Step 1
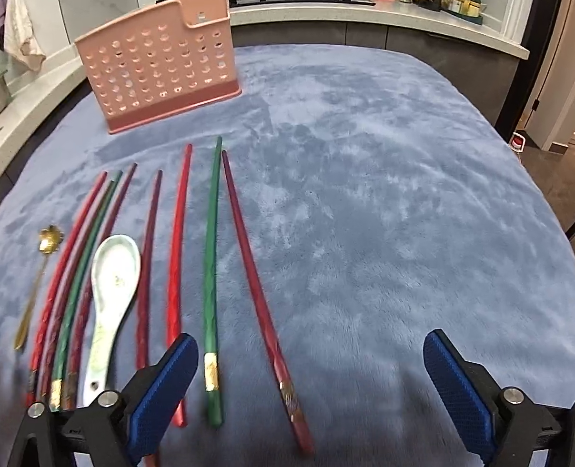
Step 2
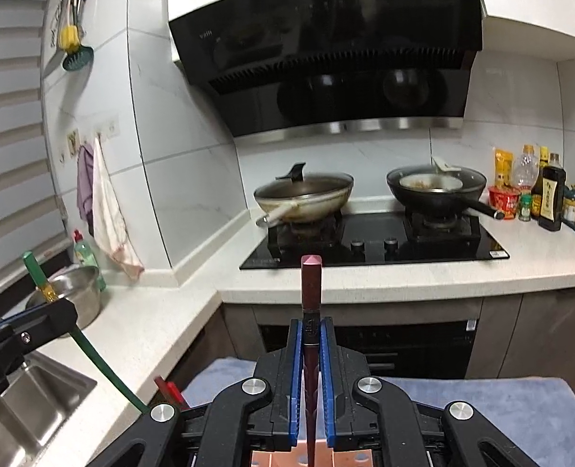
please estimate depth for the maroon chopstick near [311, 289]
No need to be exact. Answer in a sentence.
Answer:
Along the camera's viewing axis, the maroon chopstick near [311, 289] is 10 cm out.
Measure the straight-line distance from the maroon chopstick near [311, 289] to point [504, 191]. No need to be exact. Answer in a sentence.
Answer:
The actual distance between the maroon chopstick near [311, 289] and point [504, 191] is close to 109 cm.
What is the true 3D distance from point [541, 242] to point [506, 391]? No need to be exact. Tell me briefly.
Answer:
From point [541, 242] to point [506, 391] it is 59 cm.
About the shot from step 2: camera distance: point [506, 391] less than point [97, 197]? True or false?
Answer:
true
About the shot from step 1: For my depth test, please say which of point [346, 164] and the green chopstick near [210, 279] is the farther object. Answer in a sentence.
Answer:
Depth comparison of point [346, 164] and the green chopstick near [210, 279]: the farther is point [346, 164].
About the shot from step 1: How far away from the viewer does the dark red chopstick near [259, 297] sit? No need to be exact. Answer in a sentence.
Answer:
The dark red chopstick near [259, 297] lies at roughly 17 cm from the camera.
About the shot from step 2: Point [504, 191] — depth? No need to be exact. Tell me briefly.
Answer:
The distance between the lens and point [504, 191] is 85 cm.
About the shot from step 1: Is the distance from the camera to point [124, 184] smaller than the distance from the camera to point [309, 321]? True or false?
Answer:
false
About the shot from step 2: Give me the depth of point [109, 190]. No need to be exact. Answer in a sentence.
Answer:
The distance between the camera and point [109, 190] comes out to 73 cm.
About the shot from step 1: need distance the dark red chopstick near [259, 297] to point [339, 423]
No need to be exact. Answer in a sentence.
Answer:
The distance of the dark red chopstick near [259, 297] from point [339, 423] is about 8 cm.
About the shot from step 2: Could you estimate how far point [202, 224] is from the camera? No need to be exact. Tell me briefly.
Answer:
Point [202, 224] appears at a camera distance of 96 cm.
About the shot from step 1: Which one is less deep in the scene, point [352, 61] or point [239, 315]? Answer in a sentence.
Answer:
Checking point [352, 61] against point [239, 315], the one with less depth is point [239, 315].
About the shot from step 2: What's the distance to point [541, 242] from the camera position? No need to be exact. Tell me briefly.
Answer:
The camera sees point [541, 242] at a depth of 66 cm.
